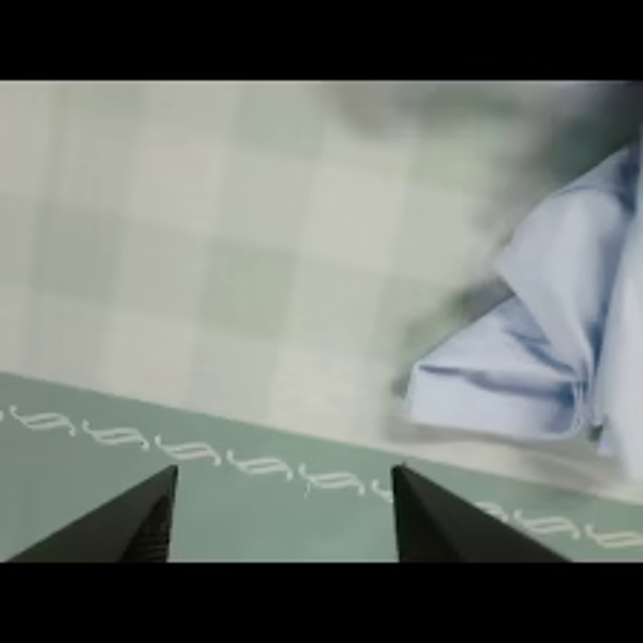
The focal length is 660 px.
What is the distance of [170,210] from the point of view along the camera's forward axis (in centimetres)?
29.6

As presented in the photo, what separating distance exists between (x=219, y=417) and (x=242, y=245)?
83 millimetres

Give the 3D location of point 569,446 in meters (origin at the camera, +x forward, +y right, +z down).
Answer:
(0.316, 0.139, 0.042)

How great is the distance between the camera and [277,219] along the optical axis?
0.972ft

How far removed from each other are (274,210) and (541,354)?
13.7 cm

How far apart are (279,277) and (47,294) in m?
0.11

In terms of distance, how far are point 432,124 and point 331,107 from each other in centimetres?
4.4

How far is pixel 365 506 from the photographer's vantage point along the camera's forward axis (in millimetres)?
324

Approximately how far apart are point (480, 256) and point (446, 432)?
84 mm

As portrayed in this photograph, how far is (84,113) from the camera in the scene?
0.946 ft

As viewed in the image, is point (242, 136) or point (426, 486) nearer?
point (426, 486)

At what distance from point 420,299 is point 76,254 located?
0.16m

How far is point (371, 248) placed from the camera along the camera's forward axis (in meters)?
0.30

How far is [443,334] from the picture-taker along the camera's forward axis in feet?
1.00

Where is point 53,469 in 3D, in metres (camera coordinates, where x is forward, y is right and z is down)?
(0.325, -0.111, 0.055)

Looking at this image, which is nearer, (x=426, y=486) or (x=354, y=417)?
(x=426, y=486)

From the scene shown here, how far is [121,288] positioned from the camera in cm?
30.5

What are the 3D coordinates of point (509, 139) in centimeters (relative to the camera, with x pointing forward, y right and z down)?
(28.5, 10.0, -9.5)

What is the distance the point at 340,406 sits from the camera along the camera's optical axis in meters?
0.31

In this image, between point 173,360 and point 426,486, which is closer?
point 426,486

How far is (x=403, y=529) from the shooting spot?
0.18 meters
